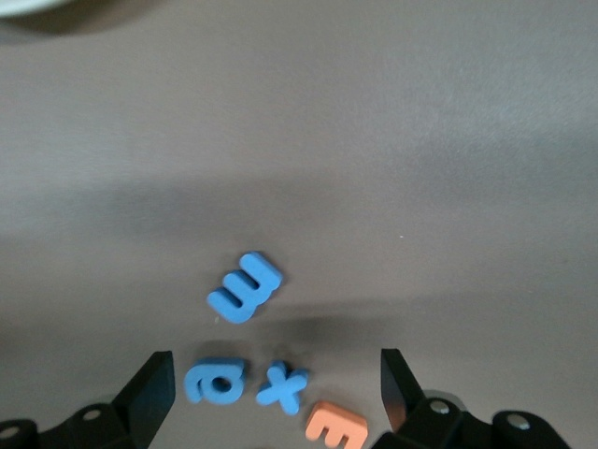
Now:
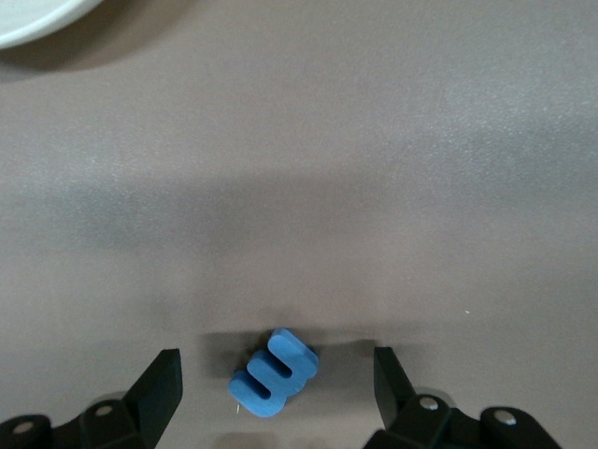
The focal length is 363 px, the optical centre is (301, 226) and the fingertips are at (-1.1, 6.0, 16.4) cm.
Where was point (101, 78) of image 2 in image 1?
[106, 41]
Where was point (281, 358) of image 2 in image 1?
[251, 274]
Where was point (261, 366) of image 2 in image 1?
[235, 280]
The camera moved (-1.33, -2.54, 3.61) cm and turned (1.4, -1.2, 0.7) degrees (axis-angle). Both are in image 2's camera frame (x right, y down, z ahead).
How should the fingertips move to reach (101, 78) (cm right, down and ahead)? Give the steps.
Same point in image 1: (106, 41)
Lens distortion: small
Without the rotation = (106, 41) rotated by (-1.4, 1.2, -0.7) degrees = (116, 56)
Shift in y = 56 - 78 = -22 px
Pixels from centre = 56 - 226 = -170 px
Depth = (focal length × move down - pixels from centre × move ahead) / shift = (363 × (-2.54) - (-170) × 3.61) / (-22) = (-922.02 - (-613.7)) / (-22) = -308.32 / (-22) = 14.0 cm
Right of the camera = (x - centre x) × depth / focal length = (101 - 301) × 14.0 / 363 = -7.7 cm
Down from the camera = (y - centre y) × depth / focal length = (78 - 226) × 14.0 / 363 = -5.7 cm
From the fingertips = (right, down, depth) - fingertips = (-7.7, -5.7, 14.0) - (-1.1, 6.0, 16.4) = (-6.6, -11.7, -2.4) cm
Between the fingers? no
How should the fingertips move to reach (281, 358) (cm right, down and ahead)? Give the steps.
Same point in image 1: (251, 274)
Lens distortion: small
Without the rotation = (251, 274) rotated by (-1.4, 1.2, -0.7) degrees = (259, 283)
Shift in y = 283 - 358 = -75 px
Pixels from centre = 283 - 226 = 57 px
Depth = (focal length × move down - pixels from centre × move ahead) / shift = (363 × (-2.54) - 57 × 3.61) / (-75) = (-922.02 - 205.77) / (-75) = -1127.79 / (-75) = 15.0 cm
Right of the camera = (x - centre x) × depth / focal length = (281 - 301) × 15.0 / 363 = -0.8 cm
Down from the camera = (y - centre y) × depth / focal length = (358 - 226) × 15.0 / 363 = 5.5 cm
From the fingertips = (right, down, depth) - fingertips = (-0.8, 5.5, 15.0) - (-1.1, 6.0, 16.4) = (0.3, -0.5, -1.4) cm
Between the fingers? yes
